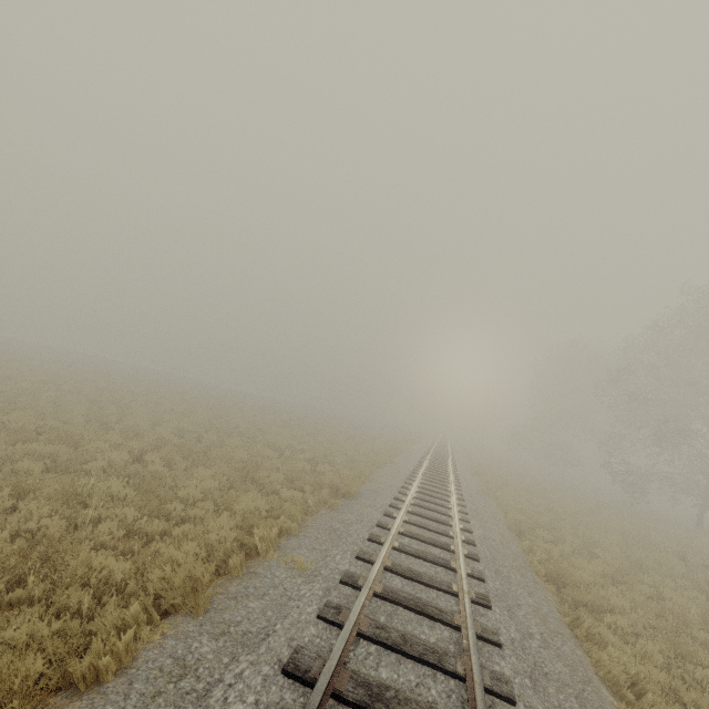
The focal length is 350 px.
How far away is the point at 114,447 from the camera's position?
11.0 m

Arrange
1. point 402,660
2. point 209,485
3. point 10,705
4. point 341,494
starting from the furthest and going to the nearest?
1. point 341,494
2. point 209,485
3. point 402,660
4. point 10,705

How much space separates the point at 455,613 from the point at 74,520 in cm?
685

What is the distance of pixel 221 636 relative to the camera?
13.8 ft

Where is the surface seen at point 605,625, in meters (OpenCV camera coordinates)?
(5.35, 5.78, 7.56)

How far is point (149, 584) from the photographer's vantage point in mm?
4973

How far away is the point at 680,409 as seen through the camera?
28453 mm

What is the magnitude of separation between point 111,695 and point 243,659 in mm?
1216

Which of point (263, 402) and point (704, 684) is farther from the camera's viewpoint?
point (263, 402)

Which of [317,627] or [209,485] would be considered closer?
[317,627]

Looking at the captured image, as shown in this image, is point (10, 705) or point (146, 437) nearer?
point (10, 705)

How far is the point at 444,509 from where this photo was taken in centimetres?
1235

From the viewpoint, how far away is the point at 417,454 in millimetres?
27750

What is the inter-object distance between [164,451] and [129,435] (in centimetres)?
287

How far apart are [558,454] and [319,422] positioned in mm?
29677

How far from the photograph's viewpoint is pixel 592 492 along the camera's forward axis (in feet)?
108

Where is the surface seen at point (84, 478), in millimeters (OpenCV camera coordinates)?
(-6361, 2913, 8359)

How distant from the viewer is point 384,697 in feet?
12.0

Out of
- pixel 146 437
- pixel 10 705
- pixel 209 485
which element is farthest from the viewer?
pixel 146 437

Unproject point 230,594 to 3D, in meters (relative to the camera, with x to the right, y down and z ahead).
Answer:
(-1.77, 3.43, 5.07)

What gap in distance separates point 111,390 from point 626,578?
27.0 m

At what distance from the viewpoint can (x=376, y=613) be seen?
5.18m
